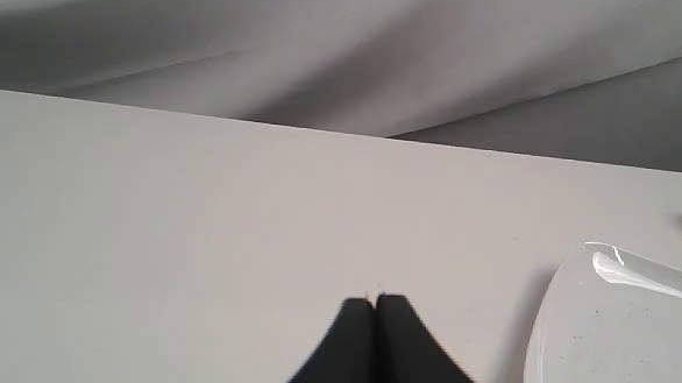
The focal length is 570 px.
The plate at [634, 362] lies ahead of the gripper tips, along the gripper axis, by 0.215 metres.
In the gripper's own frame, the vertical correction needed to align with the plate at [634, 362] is 0.153 metres down.
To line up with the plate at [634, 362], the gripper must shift right.
